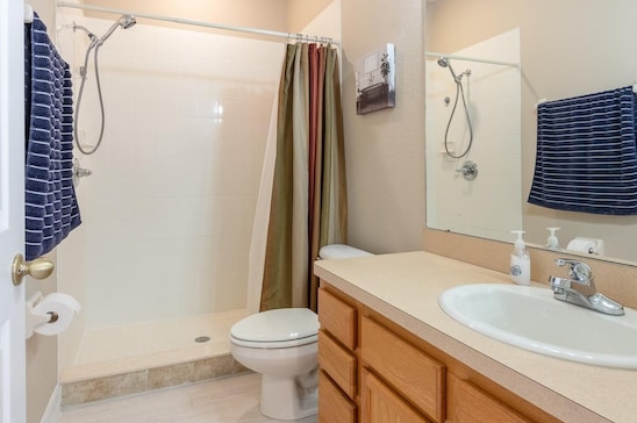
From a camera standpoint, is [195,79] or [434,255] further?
[195,79]

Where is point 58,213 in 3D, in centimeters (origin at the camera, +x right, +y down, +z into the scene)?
(-88, 1, 128)

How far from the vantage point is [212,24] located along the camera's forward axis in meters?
2.12

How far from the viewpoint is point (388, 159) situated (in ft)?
6.30

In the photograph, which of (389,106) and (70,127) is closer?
(70,127)

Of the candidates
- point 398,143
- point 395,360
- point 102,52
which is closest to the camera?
point 395,360

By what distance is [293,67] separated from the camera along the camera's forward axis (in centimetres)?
216

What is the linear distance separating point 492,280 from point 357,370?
509 mm

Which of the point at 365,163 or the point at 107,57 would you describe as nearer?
the point at 365,163

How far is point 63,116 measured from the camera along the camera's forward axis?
1466 millimetres

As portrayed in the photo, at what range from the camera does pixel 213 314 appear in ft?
9.57

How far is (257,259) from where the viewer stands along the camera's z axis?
2.24 m

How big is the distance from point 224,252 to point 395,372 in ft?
7.10

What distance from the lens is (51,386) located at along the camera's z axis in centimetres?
168

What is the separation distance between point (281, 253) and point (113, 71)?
1.74 meters

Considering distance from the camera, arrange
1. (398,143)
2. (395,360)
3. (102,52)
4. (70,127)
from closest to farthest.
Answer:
(395,360)
(70,127)
(398,143)
(102,52)

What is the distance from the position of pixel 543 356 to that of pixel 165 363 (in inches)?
73.8

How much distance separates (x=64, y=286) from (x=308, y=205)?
132cm

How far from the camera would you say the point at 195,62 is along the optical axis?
2815mm

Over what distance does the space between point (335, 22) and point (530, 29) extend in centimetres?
136

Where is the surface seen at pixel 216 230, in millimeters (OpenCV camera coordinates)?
(-783, 150, 2921)

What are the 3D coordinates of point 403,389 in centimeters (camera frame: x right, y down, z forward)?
(21, 45, 96)

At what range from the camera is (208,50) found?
2854mm
